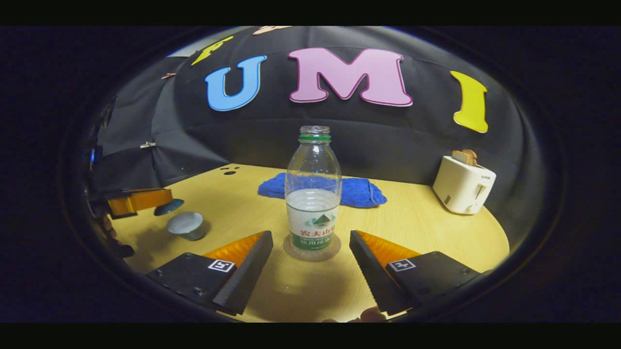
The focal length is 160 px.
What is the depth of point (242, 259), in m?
0.096
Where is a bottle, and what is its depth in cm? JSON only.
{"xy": [313, 182], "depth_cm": 17.3}
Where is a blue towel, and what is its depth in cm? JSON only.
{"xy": [361, 195], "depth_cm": 42.9}
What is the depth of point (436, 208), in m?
0.362
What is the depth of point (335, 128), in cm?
50.6
